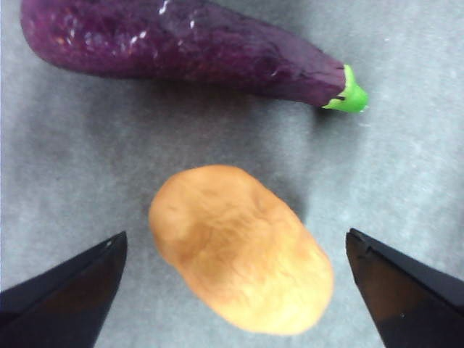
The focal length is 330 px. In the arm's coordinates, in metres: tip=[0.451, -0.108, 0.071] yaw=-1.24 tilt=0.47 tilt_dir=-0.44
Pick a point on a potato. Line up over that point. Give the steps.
Potato: at (243, 251)
Where the gripper would land: (237, 241)
Gap right in the image ≈ 0.002 m
Gap up in the image ≈ -0.004 m
Image right, in the arm's axes = (cos(yaw), sin(yaw)) = (cos(-1.24), sin(-1.24)) = (0.325, -0.946)
Image up, in the arm's axes = (-sin(yaw), cos(yaw)) = (0.946, 0.325)
Move = gap right * image right + gap up * image up = 0.002 * (0.325, -0.946) + (-0.004) * (0.946, 0.325) = (-0.003, -0.003) m
Goal = tip + move = (0.451, -0.108) + (-0.003, -0.003) = (0.448, -0.111) m
Length of the move = sqrt((-0.003)^2 + (-0.003)^2) = 0.004 m
Lined up to begin with (within 0.02 m)? 0.004 < 0.02, so yes
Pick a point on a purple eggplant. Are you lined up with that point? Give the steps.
Purple eggplant: at (180, 48)
Where the gripper would land: (237, 241)
Gap right in the image ≈ -0.020 m
Gap up in the image ≈ 0.079 m
Image right, in the arm's axes = (cos(yaw), sin(yaw)) = (cos(-1.24), sin(-1.24)) = (0.325, -0.946)
Image up, in the arm's axes = (-sin(yaw), cos(yaw)) = (0.946, 0.325)
Move = gap right * image right + gap up * image up = -0.020 * (0.325, -0.946) + 0.079 * (0.946, 0.325) = (0.068, 0.045) m
Goal = tip + move = (0.451, -0.108) + (0.068, 0.045) = (0.519, -0.063) m
Length of the move = sqrt(0.068^2 + 0.045^2) = 0.082 m
Lined up (within 0.02 m)? 0.082 >= 0.02, so no
